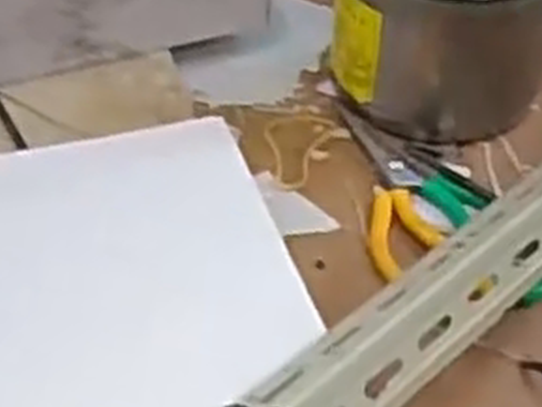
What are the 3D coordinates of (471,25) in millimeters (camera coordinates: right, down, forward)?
(120, -106, 699)

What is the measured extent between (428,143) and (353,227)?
0.095 metres

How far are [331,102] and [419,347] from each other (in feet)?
0.981

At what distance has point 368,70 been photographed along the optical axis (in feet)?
2.406

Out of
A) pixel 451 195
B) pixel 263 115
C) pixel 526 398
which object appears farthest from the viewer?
pixel 263 115

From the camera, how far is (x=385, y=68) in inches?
28.58

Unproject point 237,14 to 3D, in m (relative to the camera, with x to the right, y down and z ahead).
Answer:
(-0.022, -0.125, 0.771)

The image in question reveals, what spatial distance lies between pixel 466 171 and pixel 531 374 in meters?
0.149

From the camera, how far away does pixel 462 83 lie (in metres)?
0.727

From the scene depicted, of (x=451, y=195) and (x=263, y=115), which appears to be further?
(x=263, y=115)

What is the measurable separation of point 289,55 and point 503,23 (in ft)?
0.529

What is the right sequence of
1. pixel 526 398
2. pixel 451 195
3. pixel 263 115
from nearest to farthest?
pixel 526 398, pixel 451 195, pixel 263 115

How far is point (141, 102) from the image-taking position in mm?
728

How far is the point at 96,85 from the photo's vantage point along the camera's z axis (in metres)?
0.733

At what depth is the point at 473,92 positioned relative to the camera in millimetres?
731

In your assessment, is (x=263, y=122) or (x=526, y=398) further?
(x=263, y=122)

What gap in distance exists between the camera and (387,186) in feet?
2.269

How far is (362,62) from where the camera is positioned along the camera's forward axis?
2.400ft

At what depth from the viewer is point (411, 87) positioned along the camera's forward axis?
72.8cm

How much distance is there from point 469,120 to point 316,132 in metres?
0.098

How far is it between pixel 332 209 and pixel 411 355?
19.8 centimetres

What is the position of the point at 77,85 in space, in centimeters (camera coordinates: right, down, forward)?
(-12.0, -7.4, 73.0)

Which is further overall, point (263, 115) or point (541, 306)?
point (263, 115)
